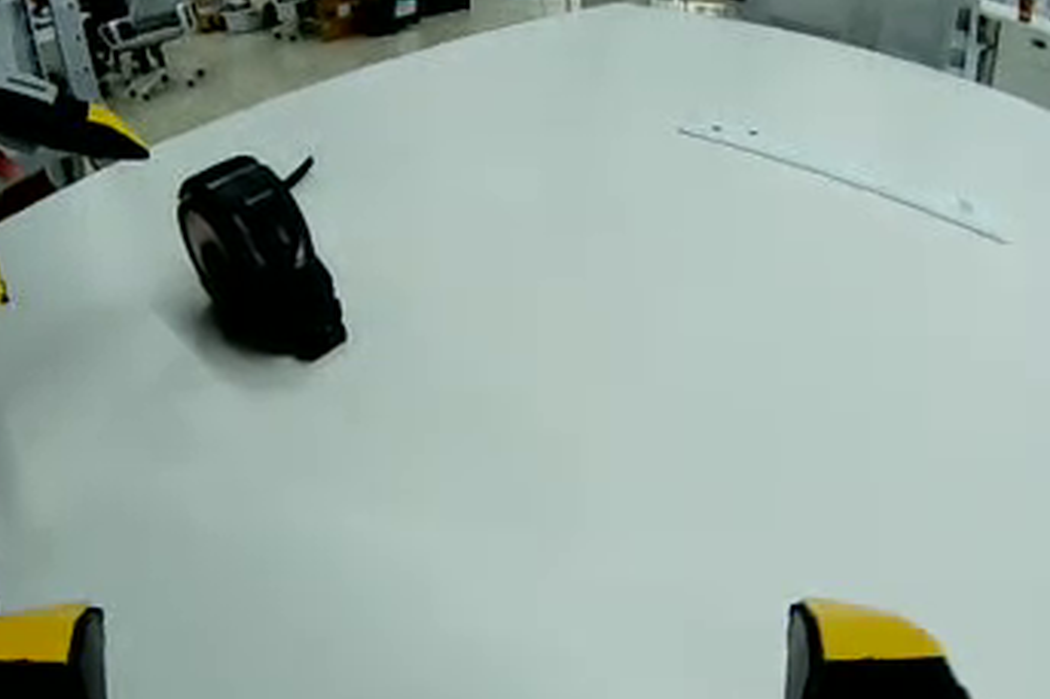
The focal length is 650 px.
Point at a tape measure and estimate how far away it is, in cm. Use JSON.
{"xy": [245, 233], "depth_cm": 29.5}
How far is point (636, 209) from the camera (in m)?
0.408
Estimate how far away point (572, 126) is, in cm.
54.0
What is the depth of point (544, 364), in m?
0.294
